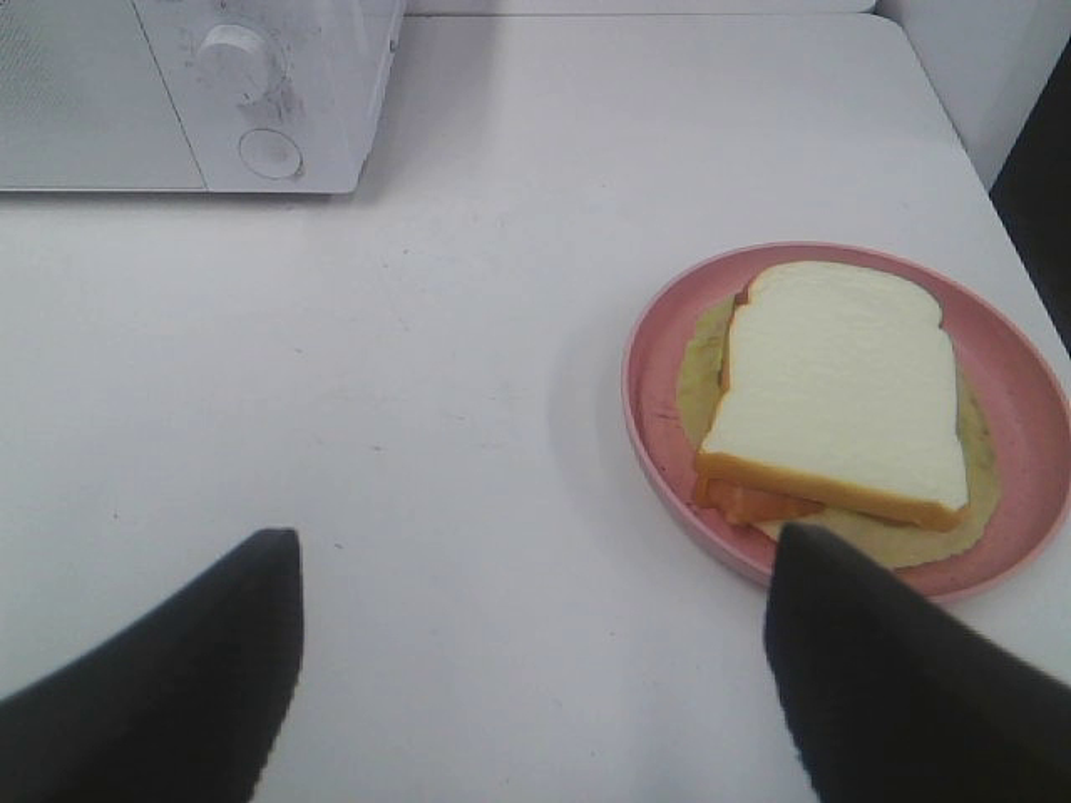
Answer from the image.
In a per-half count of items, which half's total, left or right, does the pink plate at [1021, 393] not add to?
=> left
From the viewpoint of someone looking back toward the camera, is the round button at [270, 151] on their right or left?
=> right
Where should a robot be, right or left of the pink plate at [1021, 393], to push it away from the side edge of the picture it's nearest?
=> right
